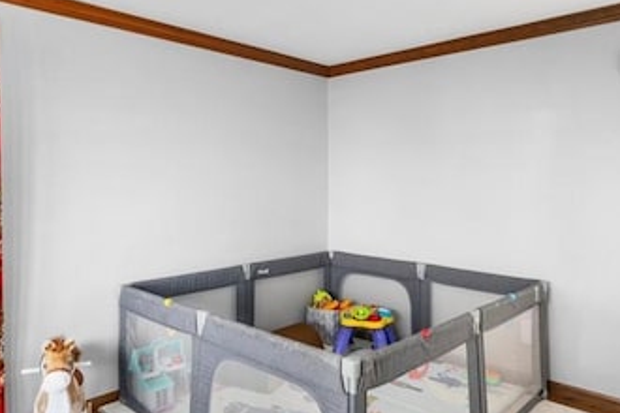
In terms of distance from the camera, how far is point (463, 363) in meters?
2.28

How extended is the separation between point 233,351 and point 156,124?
164 cm

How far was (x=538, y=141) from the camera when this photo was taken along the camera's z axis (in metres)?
2.99

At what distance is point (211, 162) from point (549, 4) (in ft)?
7.74

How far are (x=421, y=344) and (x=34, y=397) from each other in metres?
2.13

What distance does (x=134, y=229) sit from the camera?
3.04 metres

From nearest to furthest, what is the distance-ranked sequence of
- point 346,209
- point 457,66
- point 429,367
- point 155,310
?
1. point 429,367
2. point 155,310
3. point 457,66
4. point 346,209

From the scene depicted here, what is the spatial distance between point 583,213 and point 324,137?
86.0 inches

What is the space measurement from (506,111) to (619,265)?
3.81ft

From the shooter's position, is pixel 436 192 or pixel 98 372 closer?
pixel 98 372

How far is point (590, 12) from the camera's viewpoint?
106 inches

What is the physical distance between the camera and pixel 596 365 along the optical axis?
9.29ft

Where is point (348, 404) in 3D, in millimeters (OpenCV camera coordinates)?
(140, 692, 1720)

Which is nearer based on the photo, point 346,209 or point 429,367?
point 429,367

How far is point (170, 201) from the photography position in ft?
10.5

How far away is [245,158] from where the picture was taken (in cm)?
364

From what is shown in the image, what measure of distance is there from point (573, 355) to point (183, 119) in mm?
2904

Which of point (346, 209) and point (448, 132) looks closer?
point (448, 132)

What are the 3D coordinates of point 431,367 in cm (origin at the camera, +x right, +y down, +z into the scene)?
(54, 71, 214)

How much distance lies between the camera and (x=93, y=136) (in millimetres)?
2844

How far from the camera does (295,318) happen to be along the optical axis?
397 cm

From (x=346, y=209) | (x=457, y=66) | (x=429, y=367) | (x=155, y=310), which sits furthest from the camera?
(x=346, y=209)

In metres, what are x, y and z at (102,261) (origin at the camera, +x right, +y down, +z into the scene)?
(-1.22, 0.32, 2.91)
